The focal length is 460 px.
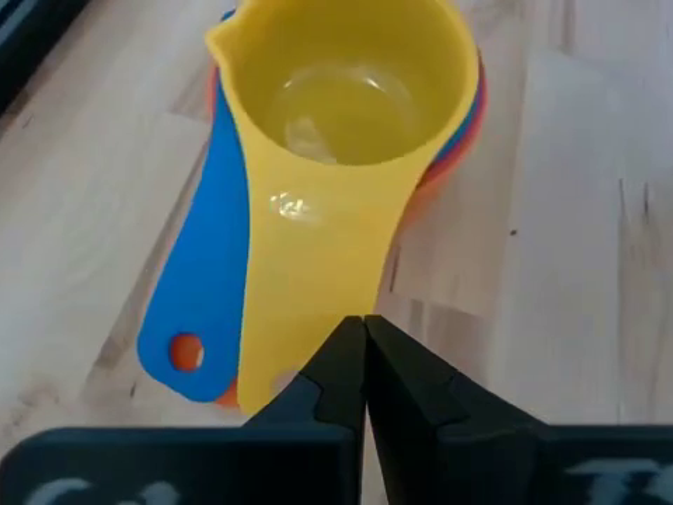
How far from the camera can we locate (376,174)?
0.115m

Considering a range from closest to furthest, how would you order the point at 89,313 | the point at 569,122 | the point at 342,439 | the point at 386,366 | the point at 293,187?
the point at 342,439 < the point at 386,366 < the point at 293,187 < the point at 89,313 < the point at 569,122

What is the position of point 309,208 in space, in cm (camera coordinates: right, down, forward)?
(-0.7, -1.1, 11.1)

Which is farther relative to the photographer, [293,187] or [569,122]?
[569,122]

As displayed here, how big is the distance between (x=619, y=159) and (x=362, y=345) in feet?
0.589

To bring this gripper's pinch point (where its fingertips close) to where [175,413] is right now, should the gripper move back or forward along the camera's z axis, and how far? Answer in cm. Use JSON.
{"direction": "forward", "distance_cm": 3.7}

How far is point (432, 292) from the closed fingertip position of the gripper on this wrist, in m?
0.069

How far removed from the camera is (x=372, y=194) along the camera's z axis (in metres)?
0.113

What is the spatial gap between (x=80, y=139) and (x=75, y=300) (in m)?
0.076

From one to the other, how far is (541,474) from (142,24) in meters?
0.261

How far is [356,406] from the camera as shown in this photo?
0.064 m

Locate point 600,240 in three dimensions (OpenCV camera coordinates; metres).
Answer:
(0.106, -0.005, 0.186)

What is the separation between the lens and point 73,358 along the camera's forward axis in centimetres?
15.2

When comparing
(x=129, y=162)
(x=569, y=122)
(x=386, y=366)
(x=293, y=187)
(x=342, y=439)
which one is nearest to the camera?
(x=342, y=439)

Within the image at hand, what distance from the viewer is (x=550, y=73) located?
9.01 inches

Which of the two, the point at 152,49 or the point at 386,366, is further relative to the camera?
the point at 152,49

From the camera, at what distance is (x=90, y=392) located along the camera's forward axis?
5.79 inches

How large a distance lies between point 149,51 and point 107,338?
145 millimetres

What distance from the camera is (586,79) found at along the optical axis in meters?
0.228

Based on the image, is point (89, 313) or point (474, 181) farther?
point (474, 181)

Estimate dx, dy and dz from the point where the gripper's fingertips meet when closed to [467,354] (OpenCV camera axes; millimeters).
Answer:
(40, 16, 52)

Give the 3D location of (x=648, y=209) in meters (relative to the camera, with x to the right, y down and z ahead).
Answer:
(0.131, -0.018, 0.194)

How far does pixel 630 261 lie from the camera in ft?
0.599

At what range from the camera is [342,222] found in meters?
0.111

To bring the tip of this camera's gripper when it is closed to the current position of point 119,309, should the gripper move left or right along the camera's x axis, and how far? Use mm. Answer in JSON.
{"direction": "left", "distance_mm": 84}

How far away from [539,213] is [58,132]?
210mm

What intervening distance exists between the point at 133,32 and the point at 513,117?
0.191 metres
